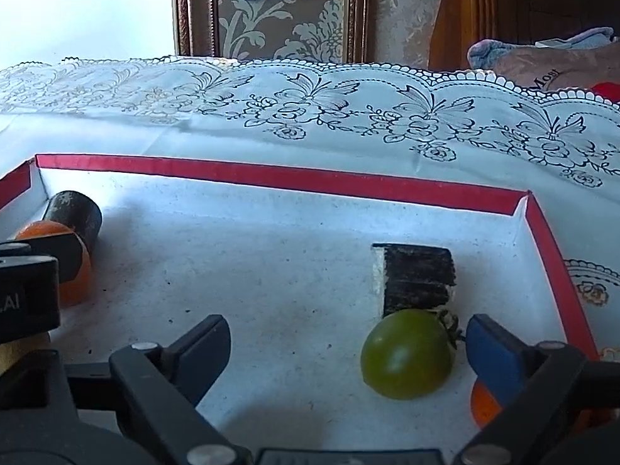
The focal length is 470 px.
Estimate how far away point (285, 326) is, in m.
0.200
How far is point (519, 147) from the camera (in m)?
0.380
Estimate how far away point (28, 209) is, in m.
0.259
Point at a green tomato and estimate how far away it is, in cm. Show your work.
Position in the image: (406, 361)
Edge pixels: (361, 354), (453, 354)
Span in pixels = 453 − 361 = 92 px
Actual span ≈ 3.3 cm
Depth = focal length × actual span ÷ span in pixels = 470 × 3.3 ÷ 92 = 16.9 cm
